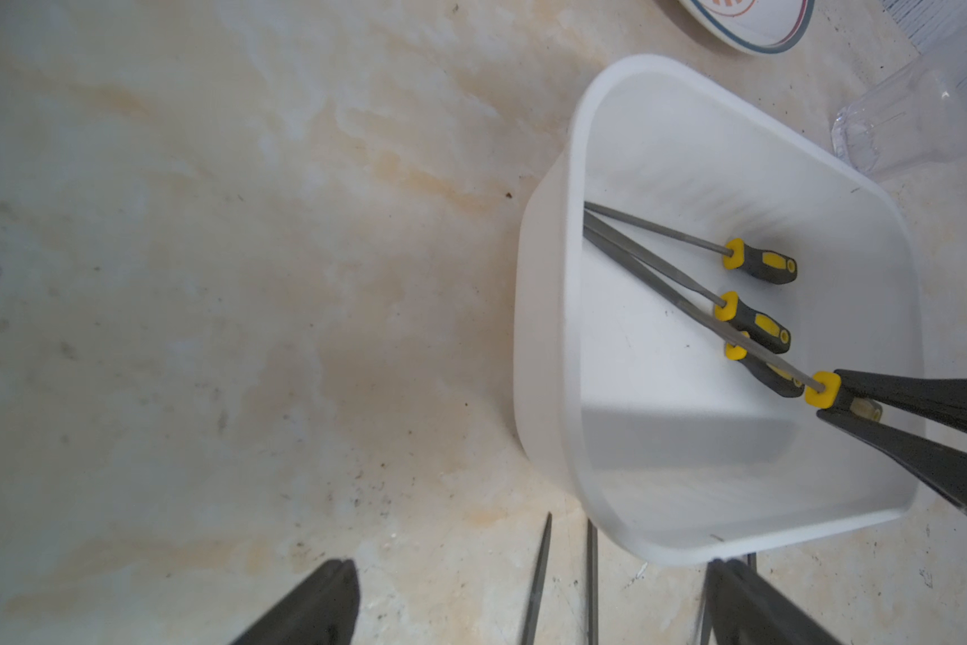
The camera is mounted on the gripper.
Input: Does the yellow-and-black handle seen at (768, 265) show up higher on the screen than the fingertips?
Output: Yes.
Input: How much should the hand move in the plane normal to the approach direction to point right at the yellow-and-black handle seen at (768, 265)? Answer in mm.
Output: 153 mm to the right / 27 mm up.
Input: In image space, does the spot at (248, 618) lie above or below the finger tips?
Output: Below.
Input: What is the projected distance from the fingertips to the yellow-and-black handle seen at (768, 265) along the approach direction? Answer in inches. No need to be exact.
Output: 6 in.
